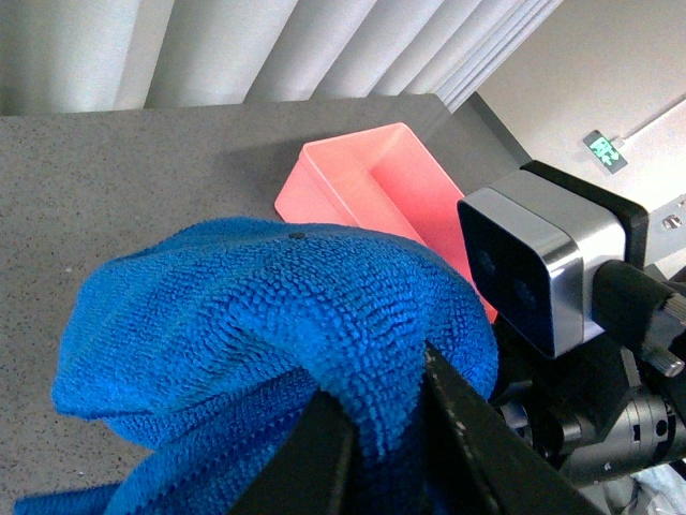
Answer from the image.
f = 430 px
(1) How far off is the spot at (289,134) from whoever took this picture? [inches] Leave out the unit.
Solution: 25.9
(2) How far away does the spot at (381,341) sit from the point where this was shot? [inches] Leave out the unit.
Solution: 3.0
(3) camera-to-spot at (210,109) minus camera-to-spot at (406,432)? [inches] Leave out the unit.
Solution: 20.2
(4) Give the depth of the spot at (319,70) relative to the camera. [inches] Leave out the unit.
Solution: 26.4
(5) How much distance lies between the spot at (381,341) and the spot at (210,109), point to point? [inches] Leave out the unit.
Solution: 23.3
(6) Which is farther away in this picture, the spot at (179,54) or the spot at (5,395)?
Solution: spot at (179,54)
